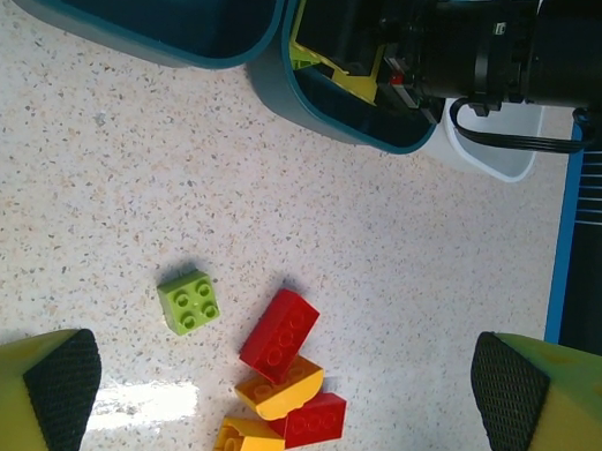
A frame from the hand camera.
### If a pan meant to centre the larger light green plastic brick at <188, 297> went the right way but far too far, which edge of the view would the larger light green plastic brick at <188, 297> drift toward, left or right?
right

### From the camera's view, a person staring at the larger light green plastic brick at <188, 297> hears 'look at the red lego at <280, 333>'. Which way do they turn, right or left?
right

